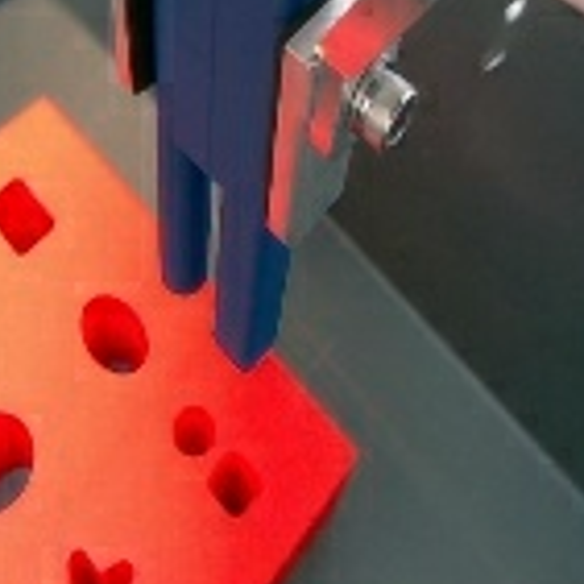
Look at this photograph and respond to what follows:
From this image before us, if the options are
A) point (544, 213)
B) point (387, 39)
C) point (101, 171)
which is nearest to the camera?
point (387, 39)

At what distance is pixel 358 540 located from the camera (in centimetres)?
32.9

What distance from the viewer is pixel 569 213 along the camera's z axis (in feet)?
0.99

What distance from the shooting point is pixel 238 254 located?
0.16m

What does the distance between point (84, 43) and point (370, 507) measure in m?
0.30

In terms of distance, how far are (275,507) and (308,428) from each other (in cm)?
3.2

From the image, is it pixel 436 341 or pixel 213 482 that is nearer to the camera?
pixel 213 482

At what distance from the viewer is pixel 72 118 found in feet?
1.36

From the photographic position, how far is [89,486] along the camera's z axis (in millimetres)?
268

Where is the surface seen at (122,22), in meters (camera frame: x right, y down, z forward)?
(-0.039, -0.047, 0.143)

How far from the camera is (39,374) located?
285mm

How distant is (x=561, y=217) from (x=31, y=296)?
24.6 cm

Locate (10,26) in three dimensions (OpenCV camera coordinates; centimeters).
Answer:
(-20.5, -14.6, 44.2)

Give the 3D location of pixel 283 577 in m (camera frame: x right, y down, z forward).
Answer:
(-0.005, 0.096, 0.298)

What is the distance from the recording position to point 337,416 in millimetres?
355

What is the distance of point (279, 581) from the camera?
0.970 feet

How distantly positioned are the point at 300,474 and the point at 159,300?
91mm

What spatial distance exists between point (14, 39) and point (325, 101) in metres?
0.40

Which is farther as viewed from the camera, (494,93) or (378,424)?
(378,424)

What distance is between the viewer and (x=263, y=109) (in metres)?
0.13

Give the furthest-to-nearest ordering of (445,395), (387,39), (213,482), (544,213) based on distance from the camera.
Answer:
1. (445,395)
2. (544,213)
3. (213,482)
4. (387,39)

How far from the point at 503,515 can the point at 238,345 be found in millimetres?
212
